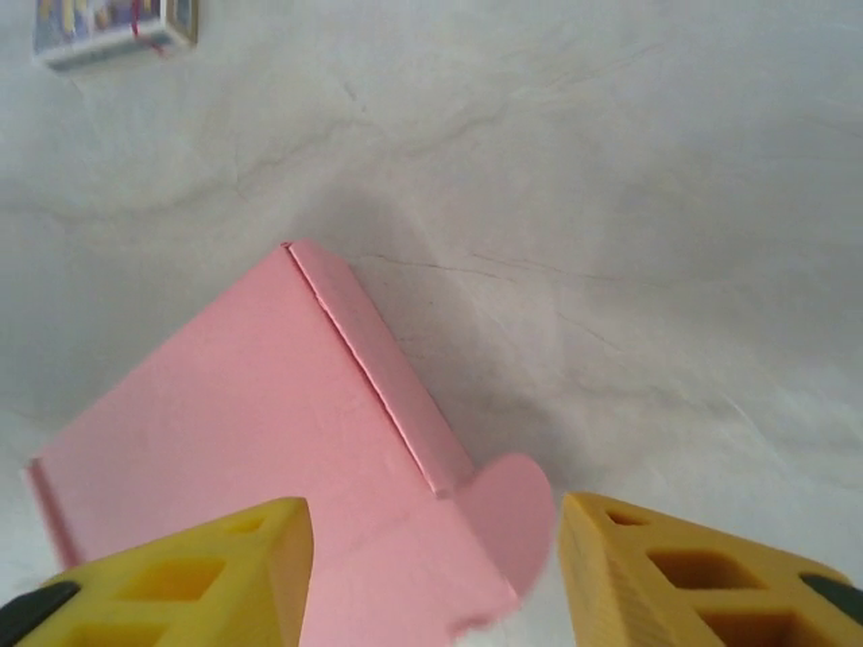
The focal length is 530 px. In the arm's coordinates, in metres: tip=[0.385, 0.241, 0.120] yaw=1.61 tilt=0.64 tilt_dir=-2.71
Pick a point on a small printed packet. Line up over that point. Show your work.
Small printed packet: at (115, 30)
Spot straight below the gripper: (507, 459)
Offset right in the picture ≈ -0.181 m
Offset up in the picture ≈ 0.199 m
Picture right, in the arm's axes = (cos(yaw), sin(yaw)) = (cos(1.61), sin(1.61)) = (-0.039, 0.999)
Picture up, in the arm's axes = (-sin(yaw), cos(yaw)) = (-0.999, -0.039)
Move = offset right * picture right + offset up * picture up = -0.181 * (-0.039, 0.999) + 0.199 * (-0.999, -0.039) = (-0.192, -0.189) m
Goal = tip + move = (0.385, 0.241) + (-0.192, -0.189) = (0.193, 0.052) m
Length of the move = sqrt((-0.192)^2 + (-0.189)^2) = 0.269 m
Lined up already (within 0.02 m)? 0.269 >= 0.02, so no
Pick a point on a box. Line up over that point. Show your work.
Box: at (229, 433)
Spot straight below the gripper: (507, 459)
Offset right in the picture ≈ -0.095 m
Offset up in the picture ≈ 0.011 m
Picture right, in the arm's axes = (cos(yaw), sin(yaw)) = (cos(1.61), sin(1.61)) = (-0.039, 0.999)
Picture up, in the arm's axes = (-sin(yaw), cos(yaw)) = (-0.999, -0.039)
Move = offset right * picture right + offset up * picture up = -0.095 * (-0.039, 0.999) + 0.011 * (-0.999, -0.039) = (-0.007, -0.095) m
Goal = tip + move = (0.385, 0.241) + (-0.007, -0.095) = (0.378, 0.146) m
Length of the move = sqrt((-0.007)^2 + (-0.095)^2) = 0.095 m
Lined up already (within 0.02 m)? 0.095 >= 0.02, so no
